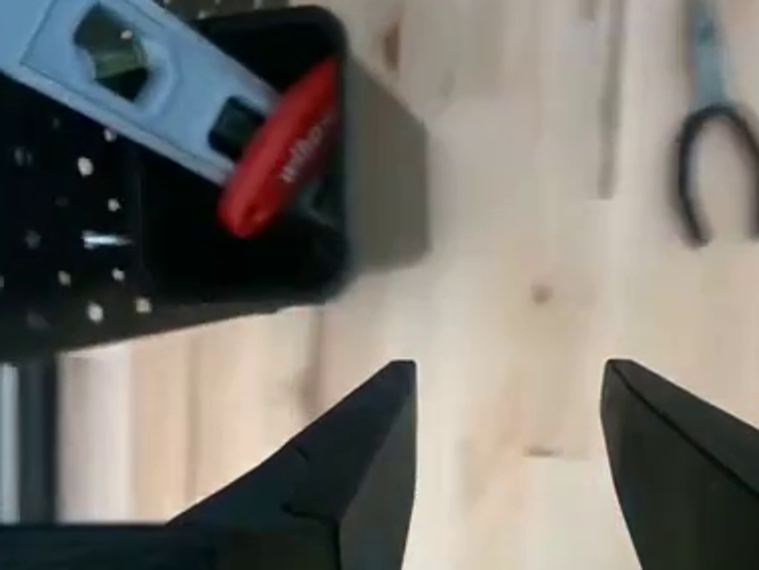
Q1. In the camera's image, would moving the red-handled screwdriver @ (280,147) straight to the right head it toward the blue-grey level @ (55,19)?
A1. No

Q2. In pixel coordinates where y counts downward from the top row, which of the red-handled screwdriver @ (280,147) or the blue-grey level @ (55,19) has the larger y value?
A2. The red-handled screwdriver

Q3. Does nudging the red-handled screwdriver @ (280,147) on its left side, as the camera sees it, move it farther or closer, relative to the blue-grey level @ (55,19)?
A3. Farther

